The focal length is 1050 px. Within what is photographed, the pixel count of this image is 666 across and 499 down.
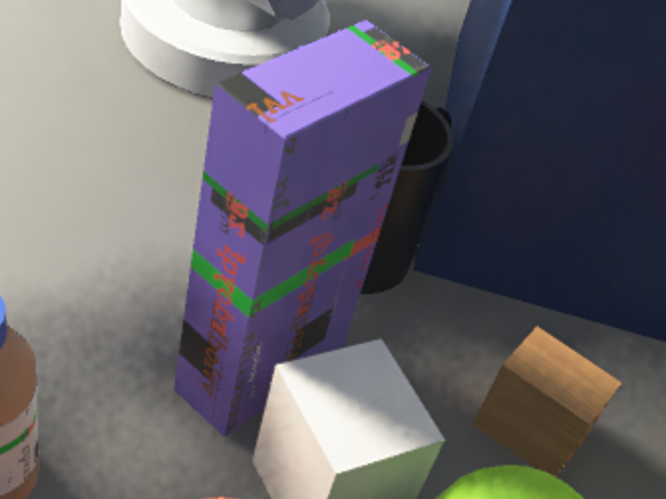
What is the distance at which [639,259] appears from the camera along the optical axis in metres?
0.577

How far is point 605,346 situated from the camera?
0.600 metres

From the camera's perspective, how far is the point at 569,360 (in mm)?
517

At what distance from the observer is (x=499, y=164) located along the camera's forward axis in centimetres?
55.3

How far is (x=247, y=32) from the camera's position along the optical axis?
2.249 feet

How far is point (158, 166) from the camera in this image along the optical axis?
633 mm
